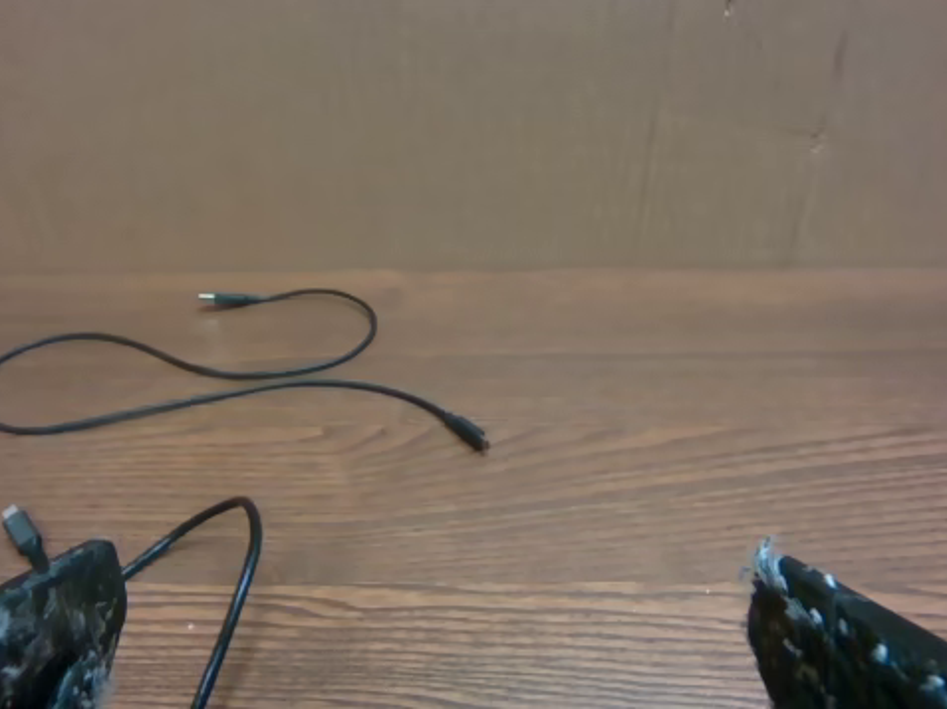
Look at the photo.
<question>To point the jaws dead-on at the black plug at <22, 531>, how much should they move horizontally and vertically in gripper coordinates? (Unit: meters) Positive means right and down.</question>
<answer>-0.211, 0.148</answer>
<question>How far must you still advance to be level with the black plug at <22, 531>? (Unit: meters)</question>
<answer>0.176</answer>
